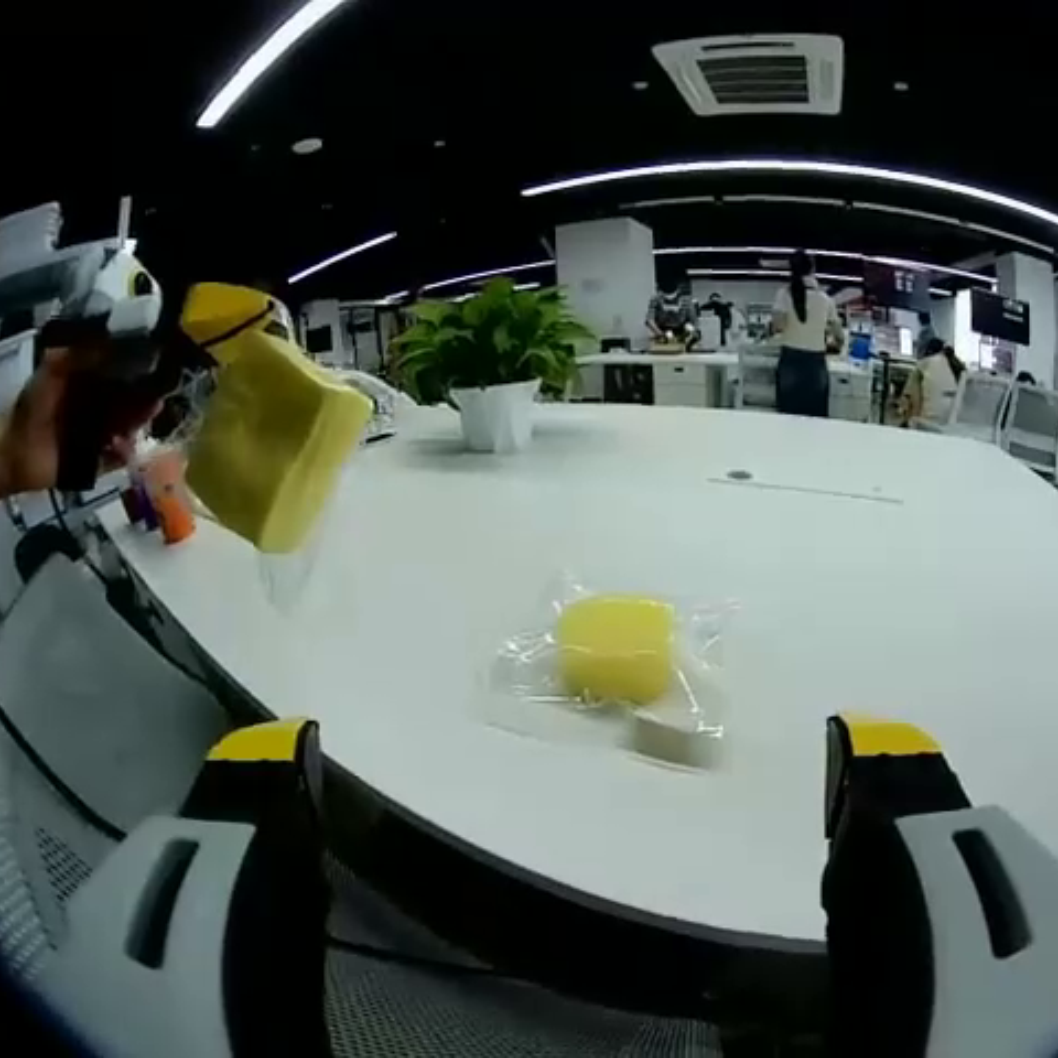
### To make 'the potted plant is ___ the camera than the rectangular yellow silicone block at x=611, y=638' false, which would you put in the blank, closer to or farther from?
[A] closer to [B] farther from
A

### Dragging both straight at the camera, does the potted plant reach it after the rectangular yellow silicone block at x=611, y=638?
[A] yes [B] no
A

